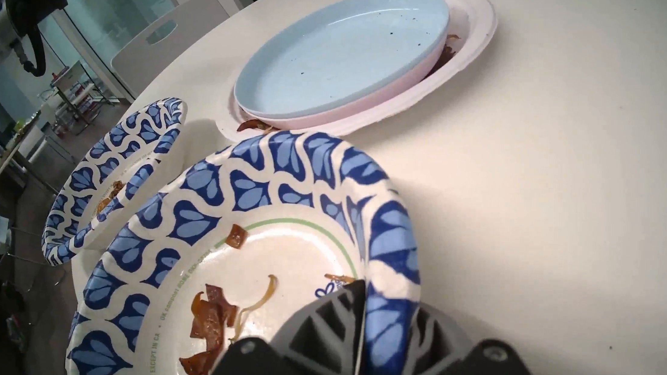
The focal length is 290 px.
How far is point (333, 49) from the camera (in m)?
0.257
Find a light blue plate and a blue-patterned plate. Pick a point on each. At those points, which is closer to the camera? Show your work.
Light blue plate: at (357, 45), depth ≈ 24.8 cm
Blue-patterned plate: at (316, 205), depth ≈ 15.8 cm
Comparison: 15.8 < 24.8
Answer: blue-patterned plate
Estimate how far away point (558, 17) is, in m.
0.220
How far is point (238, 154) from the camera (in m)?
0.155
